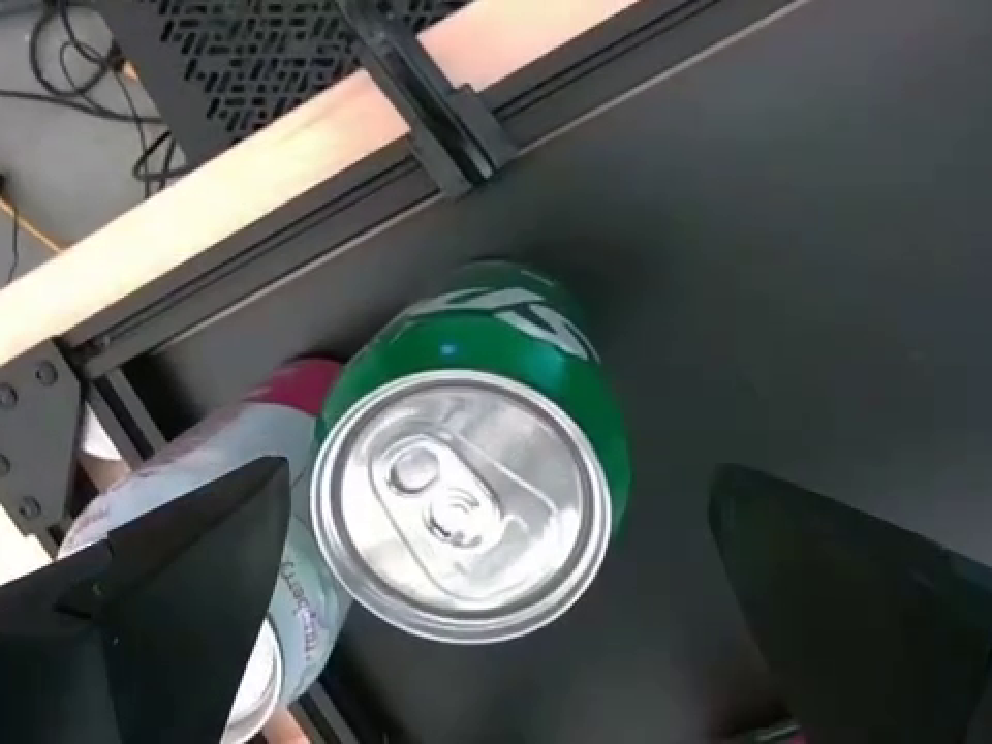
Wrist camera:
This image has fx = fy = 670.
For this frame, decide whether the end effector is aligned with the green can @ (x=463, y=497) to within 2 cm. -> yes
